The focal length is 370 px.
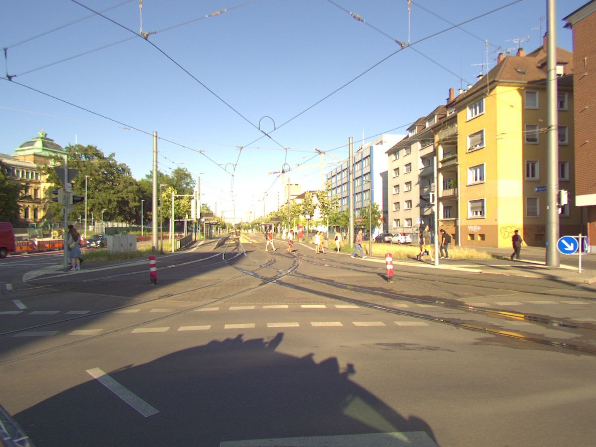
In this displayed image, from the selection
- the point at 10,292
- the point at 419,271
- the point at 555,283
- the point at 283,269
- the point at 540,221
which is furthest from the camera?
the point at 540,221

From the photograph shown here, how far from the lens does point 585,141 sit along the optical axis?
88.2 feet

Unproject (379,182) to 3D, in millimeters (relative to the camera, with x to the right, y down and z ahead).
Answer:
(15755, -7764, 72808)

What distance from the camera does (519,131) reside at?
35241 mm

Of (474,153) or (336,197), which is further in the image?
(474,153)

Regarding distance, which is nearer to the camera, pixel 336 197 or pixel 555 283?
pixel 555 283

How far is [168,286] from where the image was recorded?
35.0 feet

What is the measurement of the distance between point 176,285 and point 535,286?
10.2 metres

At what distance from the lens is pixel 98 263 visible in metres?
18.7

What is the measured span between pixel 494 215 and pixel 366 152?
42414 millimetres

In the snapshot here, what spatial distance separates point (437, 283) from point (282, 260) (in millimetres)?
10301

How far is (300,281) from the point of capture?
463 inches

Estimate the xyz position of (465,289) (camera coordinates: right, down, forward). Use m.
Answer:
(4.34, 1.67, 9.82)

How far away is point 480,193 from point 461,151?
563 cm

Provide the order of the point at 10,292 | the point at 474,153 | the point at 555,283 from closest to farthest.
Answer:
the point at 10,292 → the point at 555,283 → the point at 474,153

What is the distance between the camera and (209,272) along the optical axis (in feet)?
48.0

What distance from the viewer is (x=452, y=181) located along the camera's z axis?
153ft

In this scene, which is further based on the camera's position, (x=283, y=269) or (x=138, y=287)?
(x=283, y=269)

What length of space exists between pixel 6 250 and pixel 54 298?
23.2m

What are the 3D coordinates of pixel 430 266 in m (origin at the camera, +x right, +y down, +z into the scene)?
(5.71, 1.80, 16.23)

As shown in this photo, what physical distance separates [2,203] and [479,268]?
77.7 m

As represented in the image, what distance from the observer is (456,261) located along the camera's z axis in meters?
19.8

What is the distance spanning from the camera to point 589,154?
26.6 metres
